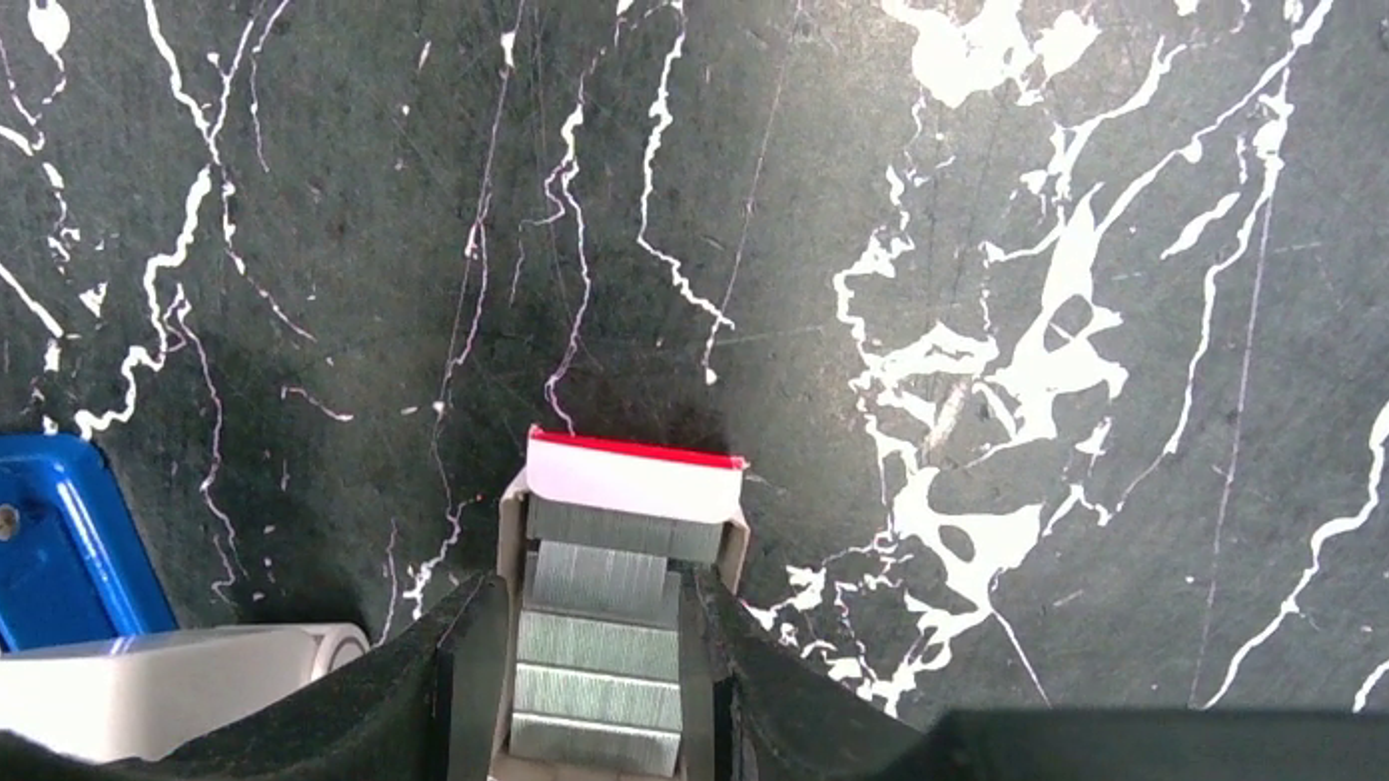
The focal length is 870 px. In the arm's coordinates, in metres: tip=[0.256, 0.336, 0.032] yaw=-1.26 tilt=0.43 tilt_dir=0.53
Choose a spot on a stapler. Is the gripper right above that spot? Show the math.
Stapler: pixel (44, 542)
Going straight down, the gripper lands at: (593, 562)
Gap right in the image ≈ -0.097 m
Gap up in the image ≈ 0.006 m
Image right, in the arm's axes = (cos(yaw), sin(yaw)) = (cos(-1.26), sin(-1.26)) = (0.306, -0.952)
Image up, in the arm's axes = (-sin(yaw), cos(yaw)) = (0.952, 0.306)
Move = gap right × image right + gap up × image up = -0.097 × (0.306, -0.952) + 0.006 × (0.952, 0.306) = (-0.024, 0.094) m
Target = tip + move = (0.256, 0.336) + (-0.024, 0.094) = (0.232, 0.430) m
Distance to move = √((-0.024)² + 0.094²) = 0.097 m
Lined up (within 0.02 m)? 0.097 ≥ 0.02, so no
